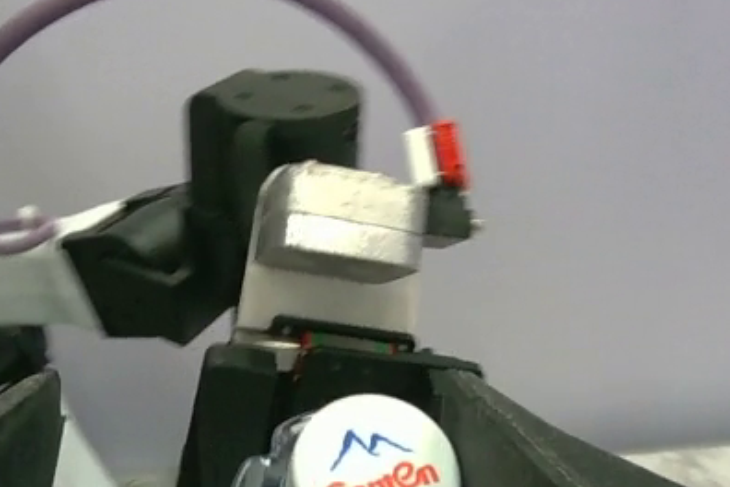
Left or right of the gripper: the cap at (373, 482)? right
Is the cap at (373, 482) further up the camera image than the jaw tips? no
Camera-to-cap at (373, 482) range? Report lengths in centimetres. 12.5 centimeters
